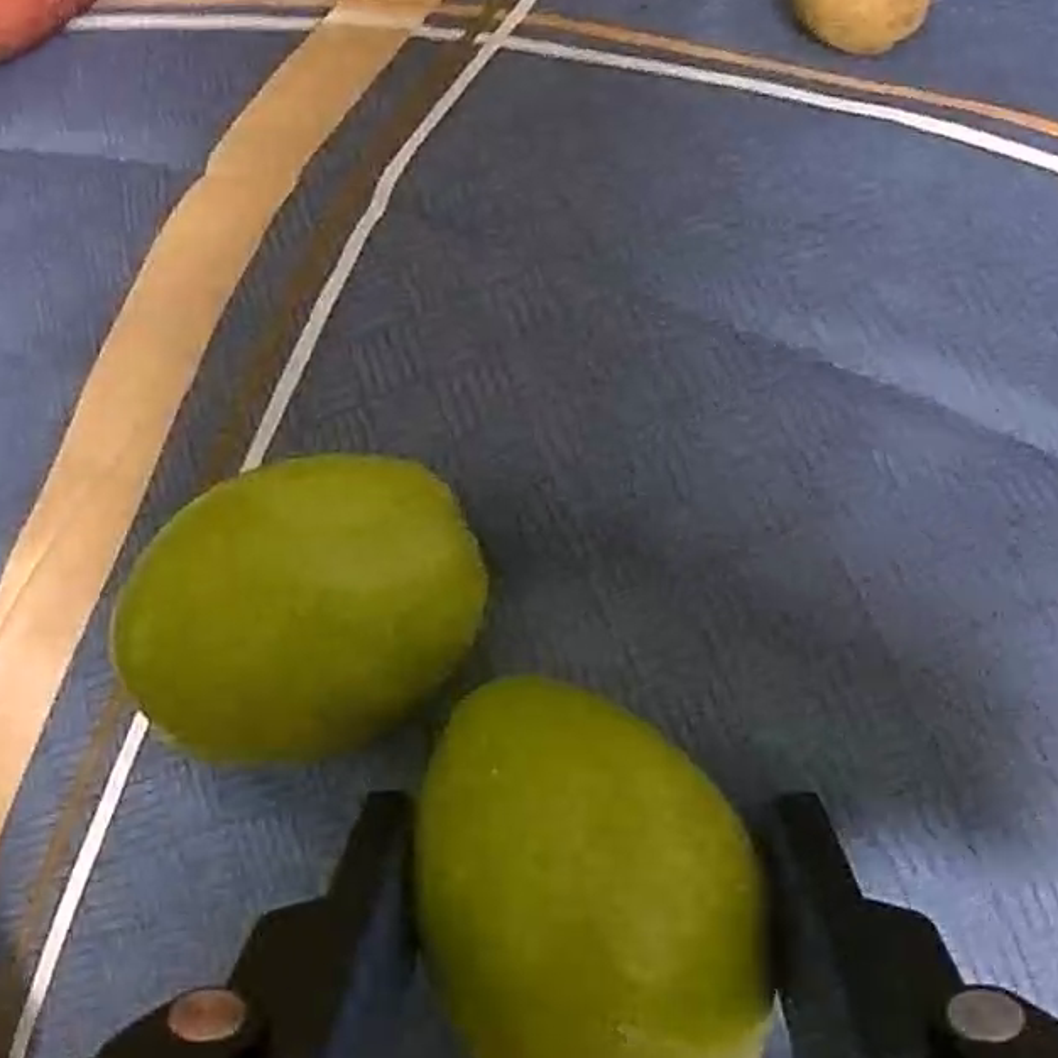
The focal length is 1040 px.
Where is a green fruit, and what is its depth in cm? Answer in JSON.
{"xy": [590, 886], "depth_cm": 10.0}
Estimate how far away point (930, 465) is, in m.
0.14
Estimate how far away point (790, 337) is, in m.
0.15
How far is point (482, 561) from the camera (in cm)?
13.7
